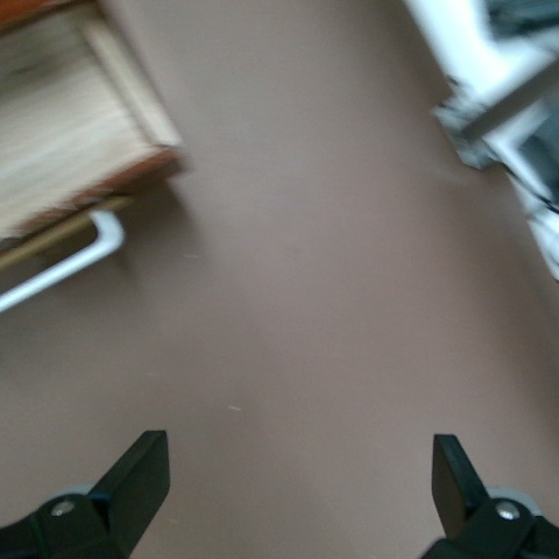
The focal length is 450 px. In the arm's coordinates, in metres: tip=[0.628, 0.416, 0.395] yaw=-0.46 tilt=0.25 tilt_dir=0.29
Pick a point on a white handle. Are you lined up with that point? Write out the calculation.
White handle: at (111, 233)
Spot straight below the gripper: (263, 348)
Gap right in the picture ≈ -0.140 m
Gap up in the picture ≈ 0.117 m
Picture right, in the arm's axes = (cos(yaw), sin(yaw)) = (cos(-0.46), sin(-0.46)) = (0.896, -0.444)
Picture up, in the arm's axes = (-sin(yaw), cos(yaw)) = (0.444, 0.896)
Move = gap right × picture right + gap up × picture up = -0.140 × (0.896, -0.444) + 0.117 × (0.444, 0.896) = (-0.073, 0.167) m
New position = tip + move = (0.628, 0.416) + (-0.073, 0.167) = (0.555, 0.583) m
Length of the move = √((-0.073)² + 0.167²) = 0.182 m
Lined up (within 0.02 m)? 0.182 ≥ 0.02, so no
